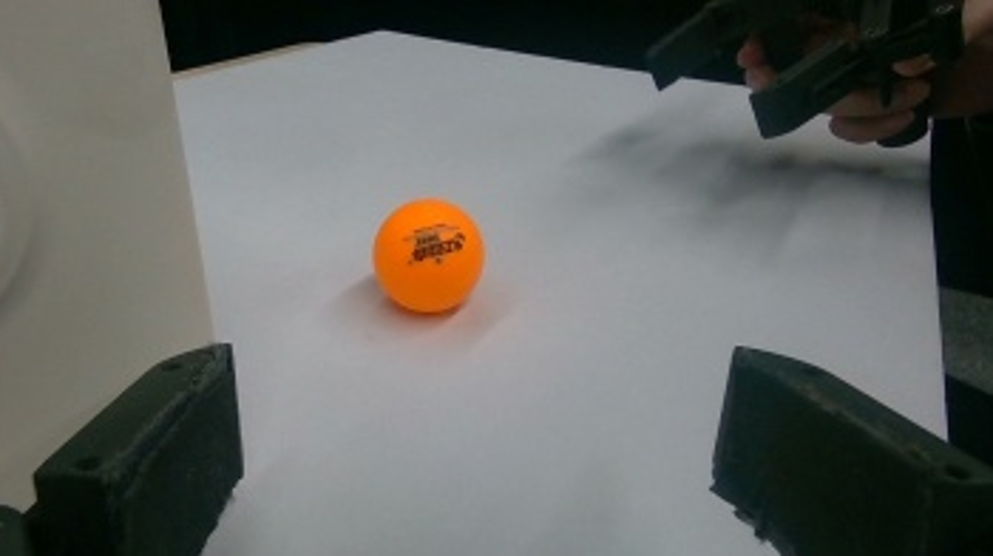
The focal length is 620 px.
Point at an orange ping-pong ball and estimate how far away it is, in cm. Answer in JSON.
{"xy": [426, 248], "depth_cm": 20.8}
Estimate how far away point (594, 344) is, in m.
0.221
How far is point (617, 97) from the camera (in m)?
0.472
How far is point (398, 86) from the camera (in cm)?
47.7
